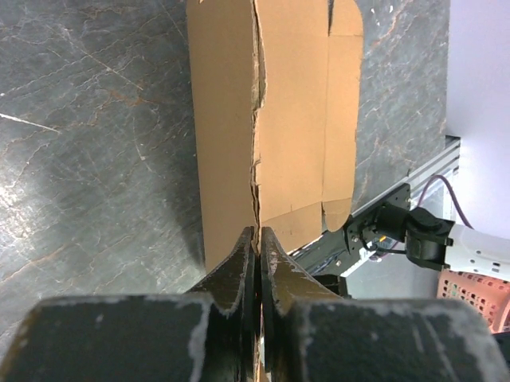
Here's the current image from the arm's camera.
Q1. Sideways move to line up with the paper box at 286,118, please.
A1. Right 4 cm.

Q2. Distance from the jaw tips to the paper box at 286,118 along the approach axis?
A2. Roughly 22 cm.

